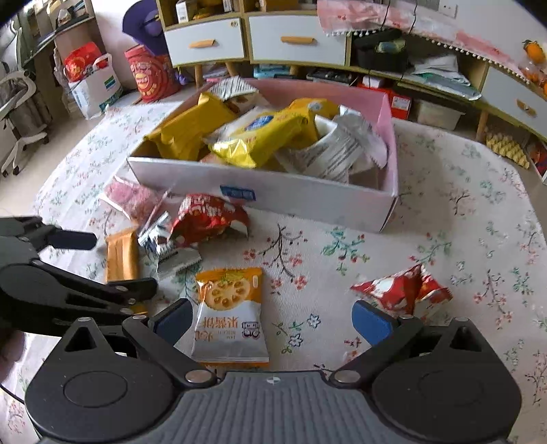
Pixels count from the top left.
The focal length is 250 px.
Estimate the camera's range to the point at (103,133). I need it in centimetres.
About 36.0 cm
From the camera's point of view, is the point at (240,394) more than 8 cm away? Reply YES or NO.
NO
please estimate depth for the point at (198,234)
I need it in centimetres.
About 18.5 cm
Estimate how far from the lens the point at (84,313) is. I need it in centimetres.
About 10.7 cm
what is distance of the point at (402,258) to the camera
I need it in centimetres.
About 18.8 cm
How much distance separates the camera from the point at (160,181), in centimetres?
About 22.6 cm
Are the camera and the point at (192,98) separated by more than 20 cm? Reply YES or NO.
YES
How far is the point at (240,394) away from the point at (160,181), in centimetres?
About 22.4 cm
